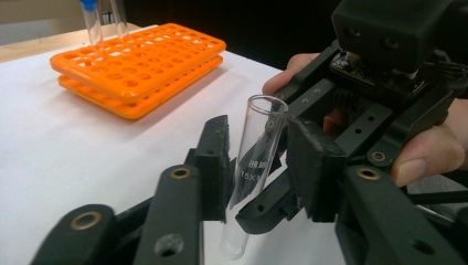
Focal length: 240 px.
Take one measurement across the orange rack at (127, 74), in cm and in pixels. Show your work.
True size ≈ 22.6 cm
Opposite edges: (76, 92), (221, 51)
Size in pixels = √((221 - 76)² + (92 - 51)²) = 151 px
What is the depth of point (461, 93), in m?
0.12
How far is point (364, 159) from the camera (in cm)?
10.8
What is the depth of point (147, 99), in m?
0.29
